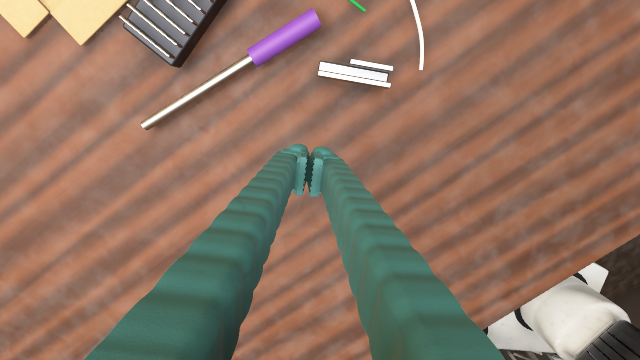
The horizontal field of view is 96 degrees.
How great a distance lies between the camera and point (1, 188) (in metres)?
0.437

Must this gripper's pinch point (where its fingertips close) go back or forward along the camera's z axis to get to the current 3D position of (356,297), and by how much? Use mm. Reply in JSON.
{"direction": "back", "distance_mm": 175}

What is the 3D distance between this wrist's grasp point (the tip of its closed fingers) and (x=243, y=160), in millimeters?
172

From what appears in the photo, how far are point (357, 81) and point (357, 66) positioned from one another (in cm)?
2.5

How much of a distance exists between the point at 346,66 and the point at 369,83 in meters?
0.044

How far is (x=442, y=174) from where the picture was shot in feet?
1.495

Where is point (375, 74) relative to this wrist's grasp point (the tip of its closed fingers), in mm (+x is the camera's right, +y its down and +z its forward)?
(90, -136, 102)

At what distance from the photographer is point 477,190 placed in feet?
1.526

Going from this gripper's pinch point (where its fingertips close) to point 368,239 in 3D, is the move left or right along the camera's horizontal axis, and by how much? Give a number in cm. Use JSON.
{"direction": "right", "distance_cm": 3.3}

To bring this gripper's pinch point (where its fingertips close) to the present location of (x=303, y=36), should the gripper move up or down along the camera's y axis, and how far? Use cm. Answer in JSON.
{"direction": "up", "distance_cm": 17.7}

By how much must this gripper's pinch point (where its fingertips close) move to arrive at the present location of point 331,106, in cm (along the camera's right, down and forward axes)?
(2.9, -9.6, 11.9)

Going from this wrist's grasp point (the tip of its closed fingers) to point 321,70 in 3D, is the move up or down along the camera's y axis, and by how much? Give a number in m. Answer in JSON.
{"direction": "up", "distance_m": 0.132}

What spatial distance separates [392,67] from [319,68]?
0.099 meters

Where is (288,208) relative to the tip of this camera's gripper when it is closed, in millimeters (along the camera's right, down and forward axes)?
(-38, 57, 159)

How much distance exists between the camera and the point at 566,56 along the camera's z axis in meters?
0.415

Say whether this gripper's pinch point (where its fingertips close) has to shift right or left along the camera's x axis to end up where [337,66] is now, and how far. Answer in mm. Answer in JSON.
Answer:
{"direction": "right", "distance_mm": 36}

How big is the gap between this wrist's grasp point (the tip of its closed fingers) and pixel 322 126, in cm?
14.4

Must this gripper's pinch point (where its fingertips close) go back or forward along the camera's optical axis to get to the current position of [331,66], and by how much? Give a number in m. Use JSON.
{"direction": "forward", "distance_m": 0.097}

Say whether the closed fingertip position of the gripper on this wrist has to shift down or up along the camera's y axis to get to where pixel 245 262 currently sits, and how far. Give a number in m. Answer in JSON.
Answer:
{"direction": "down", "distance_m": 0.040}

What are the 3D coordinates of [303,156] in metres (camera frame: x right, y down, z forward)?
(-0.015, -0.022, 0.266)
